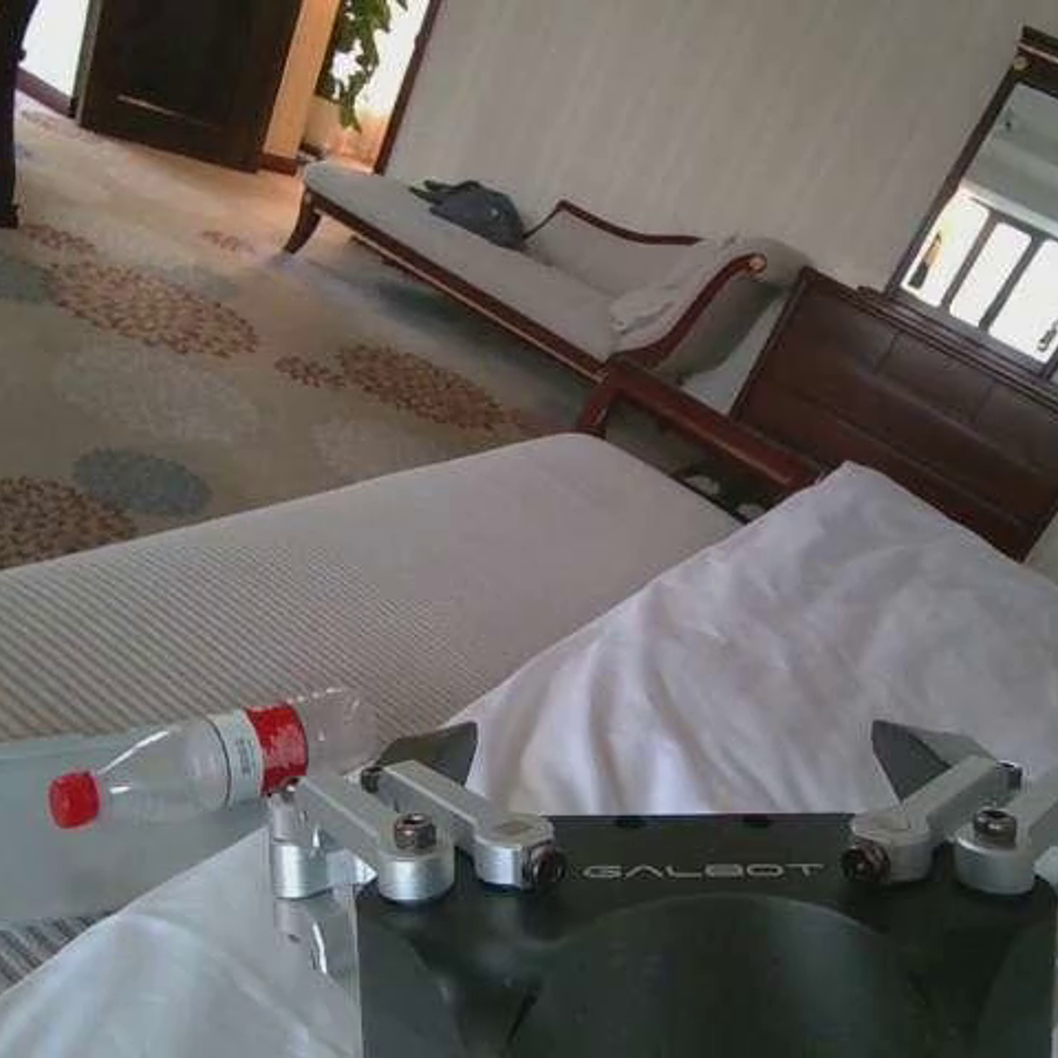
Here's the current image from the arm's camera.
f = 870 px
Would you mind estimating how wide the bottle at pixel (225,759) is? About 6.0 centimetres across.
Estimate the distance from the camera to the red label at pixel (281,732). The red label at pixel (281,732) sits about 60.6 centimetres away.
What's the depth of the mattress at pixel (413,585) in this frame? That's 96.9 centimetres.
